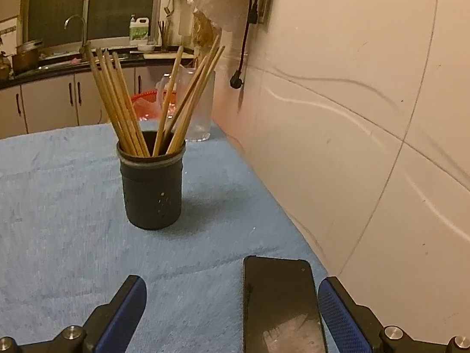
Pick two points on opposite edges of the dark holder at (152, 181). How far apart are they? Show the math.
Real size ~ 6.9 cm
Edge pixels: (122, 186), (181, 186)
Size in the image = 181 - 122 = 59 px
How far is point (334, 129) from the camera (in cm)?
40.0
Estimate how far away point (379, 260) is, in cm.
32.9
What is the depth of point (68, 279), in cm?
23.4
